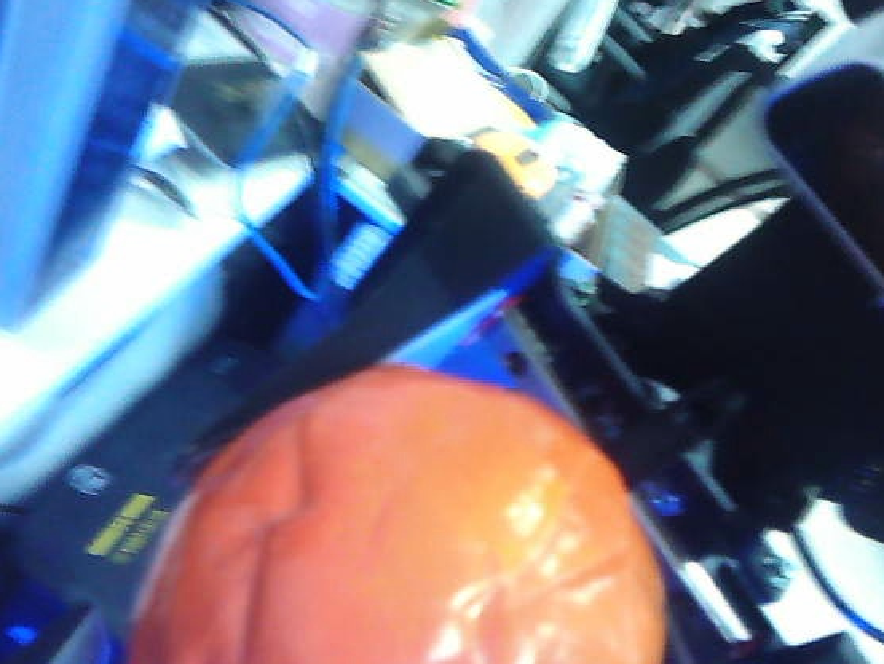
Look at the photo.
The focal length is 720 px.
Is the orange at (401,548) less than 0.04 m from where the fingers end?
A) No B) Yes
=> B
